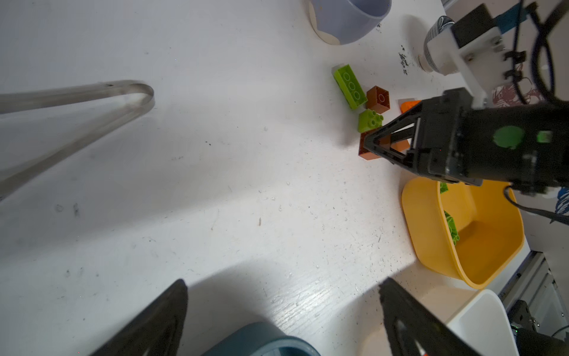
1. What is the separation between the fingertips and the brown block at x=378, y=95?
Close to 33 cm.
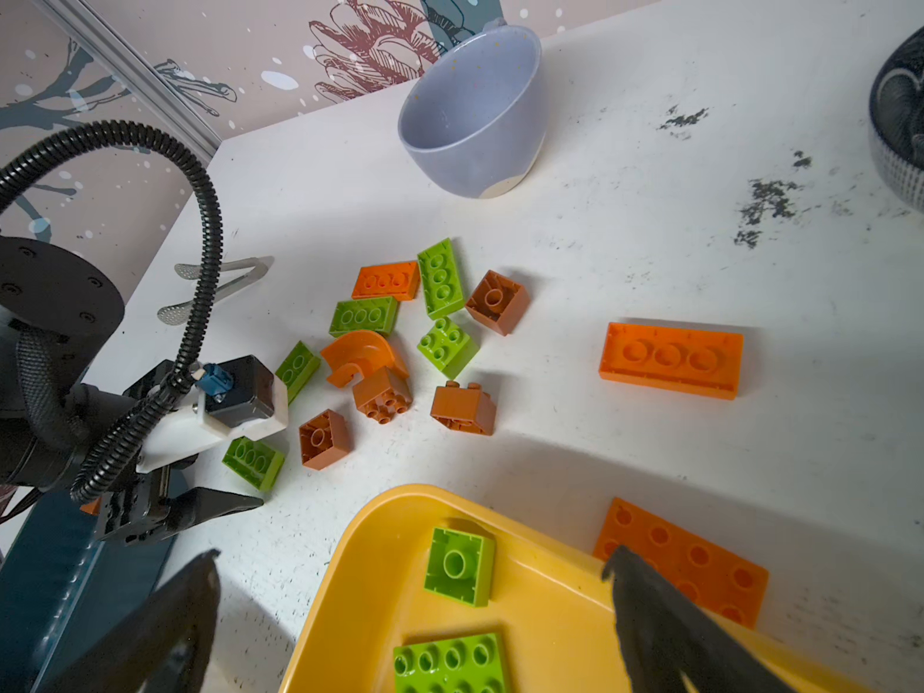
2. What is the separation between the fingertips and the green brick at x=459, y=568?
Close to 14 cm.
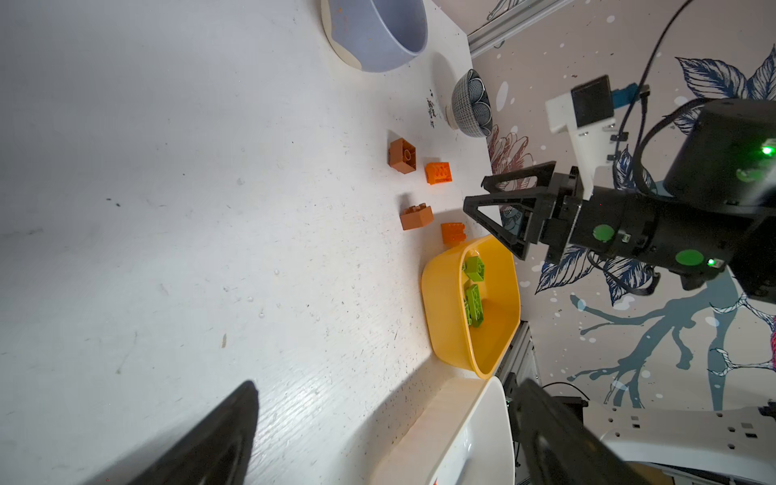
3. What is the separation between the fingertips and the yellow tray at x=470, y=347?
Close to 26 cm.
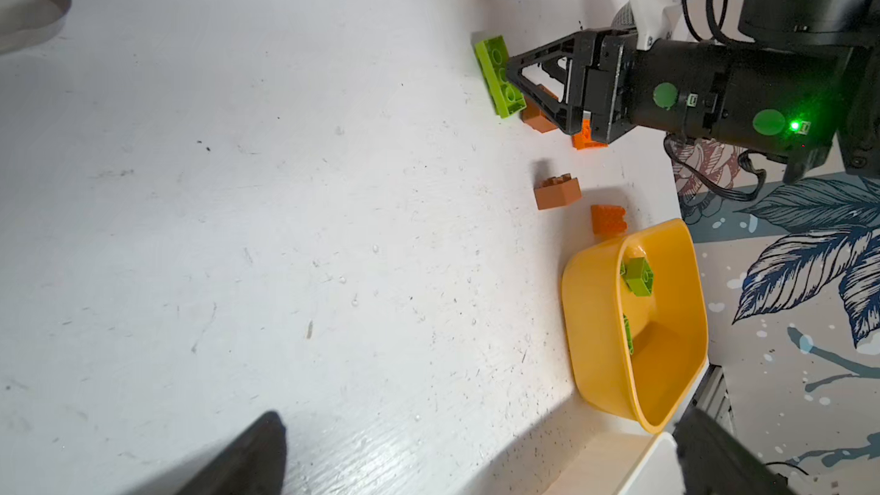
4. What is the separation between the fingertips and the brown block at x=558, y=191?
Close to 29 cm.
